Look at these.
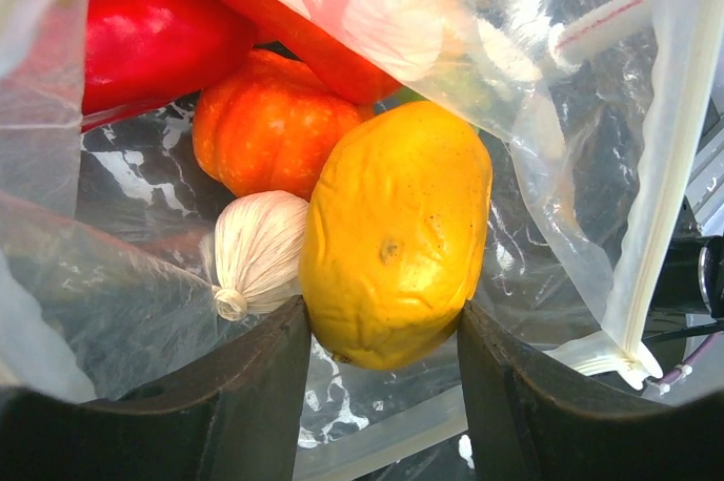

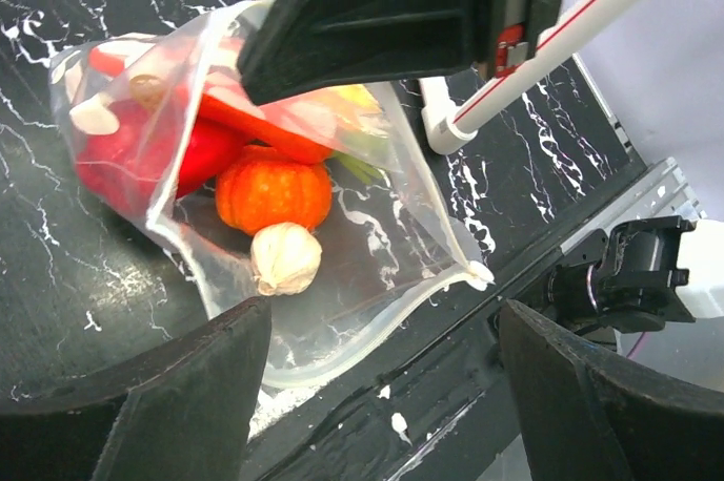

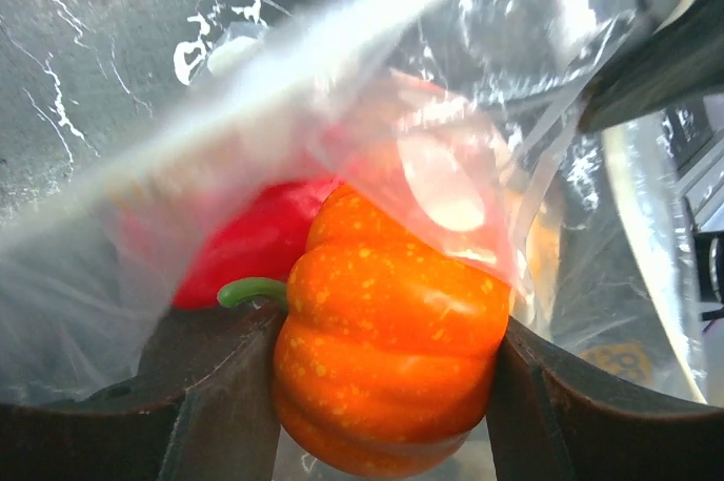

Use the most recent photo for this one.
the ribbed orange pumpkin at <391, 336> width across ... 5.3 centimeters
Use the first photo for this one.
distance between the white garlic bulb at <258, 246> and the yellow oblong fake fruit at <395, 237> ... 5.2 centimeters
